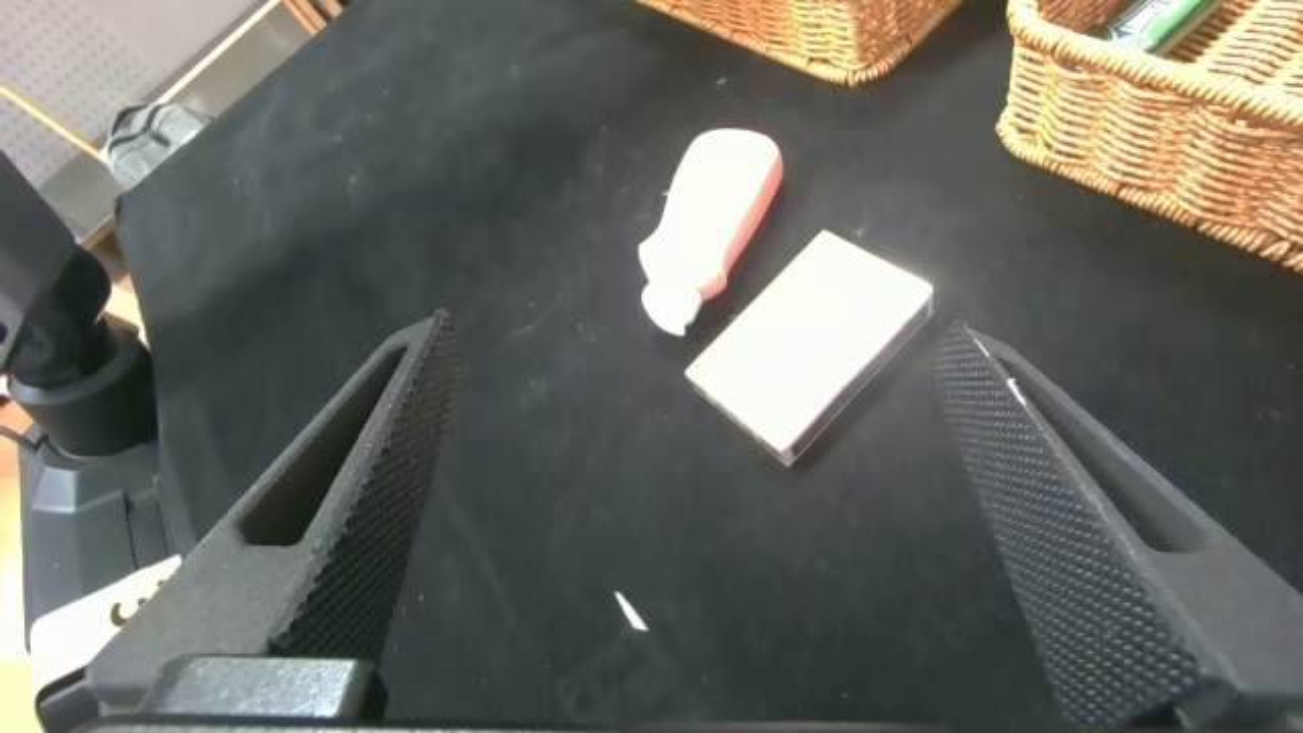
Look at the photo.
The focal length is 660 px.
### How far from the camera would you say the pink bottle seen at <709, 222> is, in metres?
0.328 m

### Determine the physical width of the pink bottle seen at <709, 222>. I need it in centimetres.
4.8 cm

